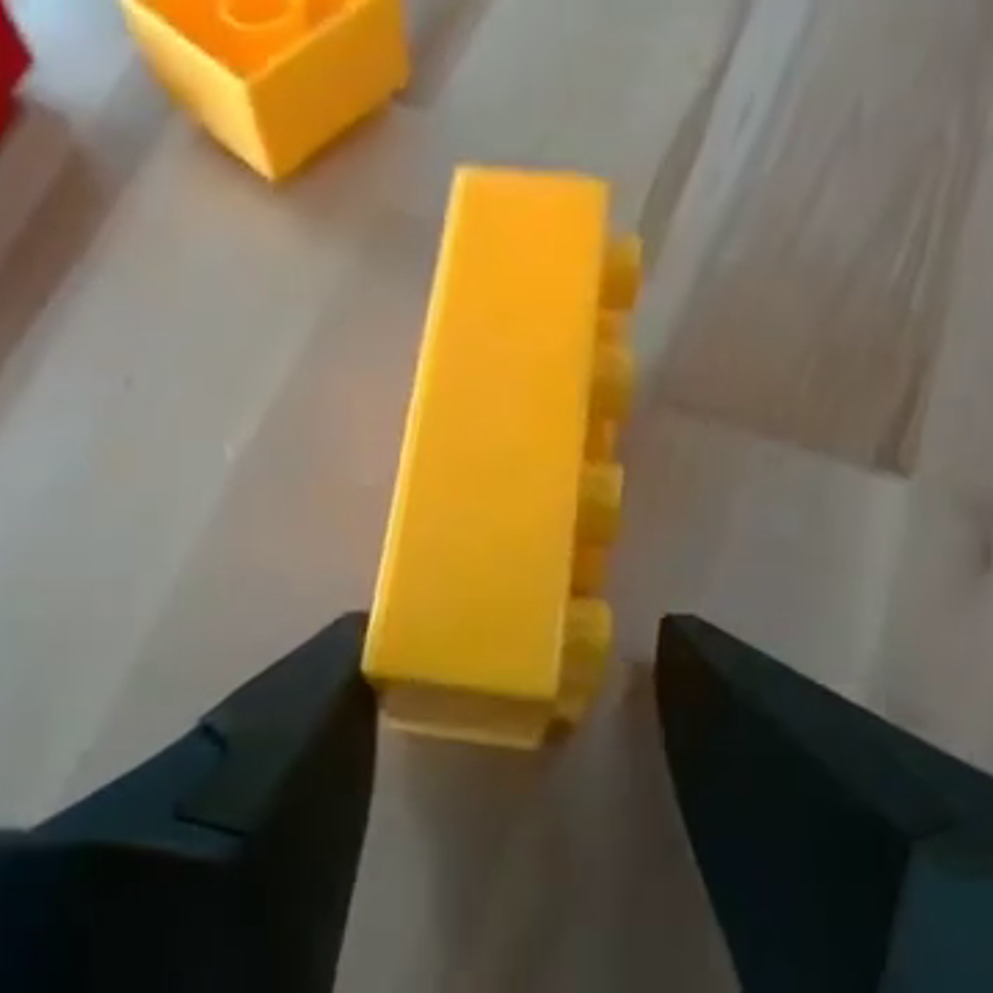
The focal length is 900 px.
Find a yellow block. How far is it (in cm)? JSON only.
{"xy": [489, 635], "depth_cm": 8.6}
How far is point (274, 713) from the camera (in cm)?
7.7
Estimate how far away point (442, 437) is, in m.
0.094
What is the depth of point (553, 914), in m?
0.105
